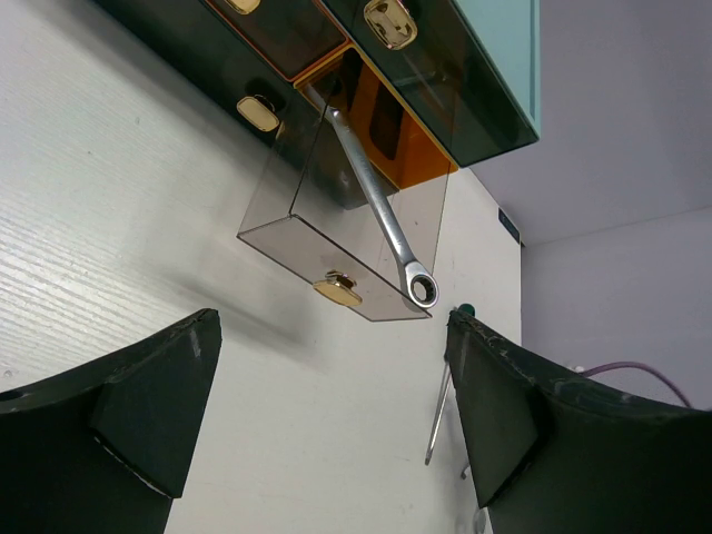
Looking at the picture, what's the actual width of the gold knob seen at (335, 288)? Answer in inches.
0.9 inches
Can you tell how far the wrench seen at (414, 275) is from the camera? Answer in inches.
14.2 inches
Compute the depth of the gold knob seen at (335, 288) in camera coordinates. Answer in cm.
32.1 centimeters
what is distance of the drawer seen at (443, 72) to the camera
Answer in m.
0.335 meters
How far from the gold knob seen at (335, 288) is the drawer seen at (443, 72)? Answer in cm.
18.6 centimeters
